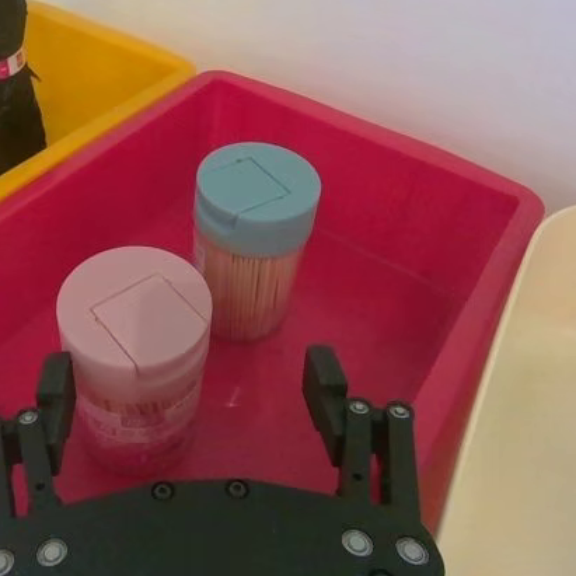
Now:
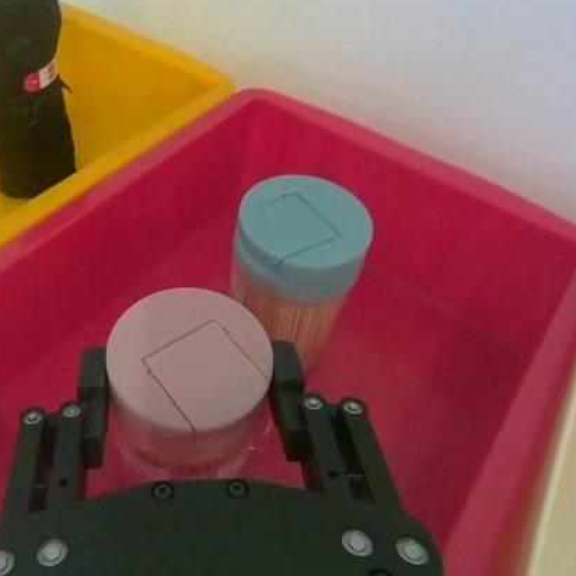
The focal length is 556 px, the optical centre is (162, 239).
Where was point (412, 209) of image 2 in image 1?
[364, 175]
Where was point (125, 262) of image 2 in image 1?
[95, 236]
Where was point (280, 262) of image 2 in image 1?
[235, 218]
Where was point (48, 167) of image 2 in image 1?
[20, 153]
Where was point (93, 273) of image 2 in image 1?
[64, 246]
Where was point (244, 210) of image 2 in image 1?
[201, 175]
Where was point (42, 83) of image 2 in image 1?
[11, 70]
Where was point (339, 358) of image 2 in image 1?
[301, 318]
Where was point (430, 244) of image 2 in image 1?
[382, 208]
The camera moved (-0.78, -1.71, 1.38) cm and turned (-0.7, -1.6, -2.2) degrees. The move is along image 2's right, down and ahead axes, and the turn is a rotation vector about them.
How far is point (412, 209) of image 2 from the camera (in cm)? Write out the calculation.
Match in image 1: (364, 175)
Lens distortion: small
Without the rotation = (364, 175) rotated by (0.7, 1.6, 2.2) degrees = (385, 176)
Parallax in y = 176 − 209 = -33 px
Pixels from centre = 176 − 239 = -63 px
Depth = (focal length × move down − pixels from centre × move ahead) / parallax = (556 × (-1.71) − (-63) × 1.38) / (-33) = (-950.76 − (-86.94)) / (-33) = -863.82 / (-33) = 26.2 cm
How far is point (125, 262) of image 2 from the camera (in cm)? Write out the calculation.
Match in image 1: (95, 236)
Lens distortion: small
Without the rotation = (95, 236) rotated by (0.7, 1.6, 2.2) degrees = (111, 227)
Parallax in y = 227 − 262 = -35 px
Pixels from centre = 227 − 239 = -12 px
Depth = (focal length × move down − pixels from centre × move ahead) / parallax = (556 × (-1.71) − (-12) × 1.38) / (-35) = (-950.76 − (-16.56)) / (-35) = -934.2 / (-35) = 26.7 cm
